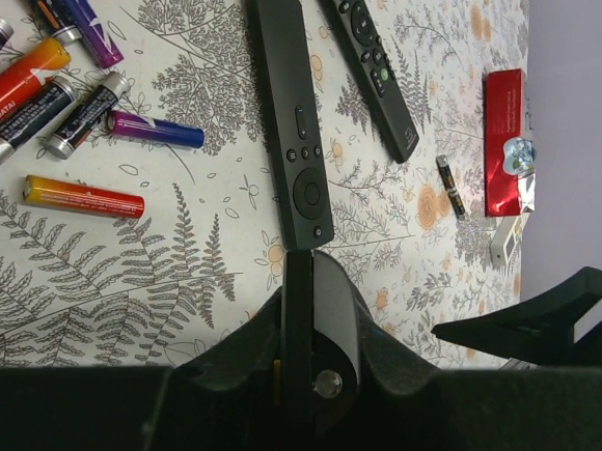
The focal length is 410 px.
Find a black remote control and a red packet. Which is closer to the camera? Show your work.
Black remote control: pixel (276, 17), depth ≈ 22.7 cm
Red packet: pixel (509, 136), depth ≈ 51.3 cm
Compare the depths: 22.7 < 51.3
Answer: black remote control
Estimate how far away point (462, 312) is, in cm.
49.6
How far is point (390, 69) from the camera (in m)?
0.32
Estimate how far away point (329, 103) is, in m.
0.28
